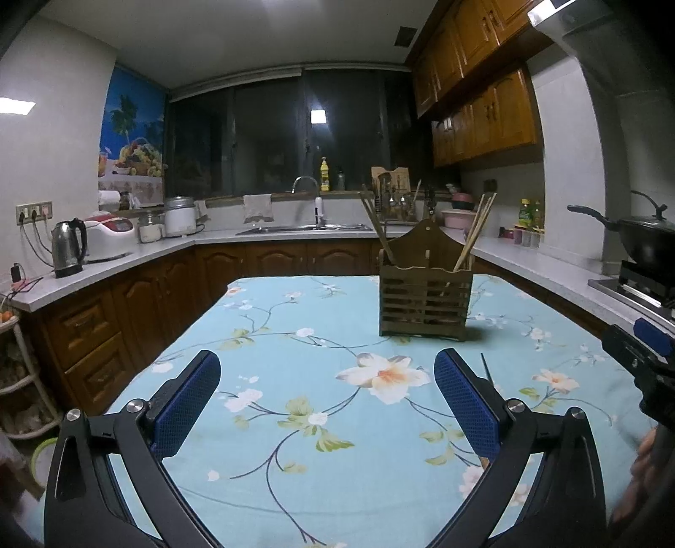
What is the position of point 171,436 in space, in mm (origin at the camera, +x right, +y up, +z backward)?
(-50, -52, -62)

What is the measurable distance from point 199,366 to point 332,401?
8.25 inches

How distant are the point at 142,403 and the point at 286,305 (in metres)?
0.48

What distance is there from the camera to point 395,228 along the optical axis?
1612 mm

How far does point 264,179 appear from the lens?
2.02 metres

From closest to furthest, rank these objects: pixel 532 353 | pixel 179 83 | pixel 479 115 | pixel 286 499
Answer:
pixel 286 499
pixel 532 353
pixel 479 115
pixel 179 83

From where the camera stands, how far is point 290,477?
0.546 ft

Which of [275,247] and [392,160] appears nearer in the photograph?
[275,247]

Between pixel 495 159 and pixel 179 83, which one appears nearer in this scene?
pixel 495 159

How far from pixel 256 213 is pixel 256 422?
1.86m

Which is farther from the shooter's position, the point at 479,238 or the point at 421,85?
the point at 421,85

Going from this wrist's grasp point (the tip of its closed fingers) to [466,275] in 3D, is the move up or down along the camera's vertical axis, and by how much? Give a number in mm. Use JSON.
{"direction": "up", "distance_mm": 36}

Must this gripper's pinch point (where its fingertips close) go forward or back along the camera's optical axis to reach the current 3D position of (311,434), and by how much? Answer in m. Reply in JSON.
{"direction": "forward", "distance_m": 0.085}

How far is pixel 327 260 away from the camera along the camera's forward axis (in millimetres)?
1443

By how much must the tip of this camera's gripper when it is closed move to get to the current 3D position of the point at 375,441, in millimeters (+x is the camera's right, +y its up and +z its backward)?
(47, -118, -74)

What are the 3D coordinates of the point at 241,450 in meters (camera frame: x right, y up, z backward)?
(-0.076, -0.159, -0.191)

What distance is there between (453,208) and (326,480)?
184.3 cm

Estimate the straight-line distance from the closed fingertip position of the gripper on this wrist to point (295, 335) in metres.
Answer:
0.30

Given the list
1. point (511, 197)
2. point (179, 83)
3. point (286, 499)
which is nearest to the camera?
point (286, 499)

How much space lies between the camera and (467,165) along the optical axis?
4.970ft

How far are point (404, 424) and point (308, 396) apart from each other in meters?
0.11

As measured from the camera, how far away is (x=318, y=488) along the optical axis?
0.512 ft

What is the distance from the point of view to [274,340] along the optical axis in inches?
15.71

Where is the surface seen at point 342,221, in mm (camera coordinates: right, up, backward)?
(131, 407, -1903)

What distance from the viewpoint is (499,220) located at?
119.2 cm

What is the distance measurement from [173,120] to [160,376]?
2.60 m

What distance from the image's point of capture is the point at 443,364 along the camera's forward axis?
0.336 ft
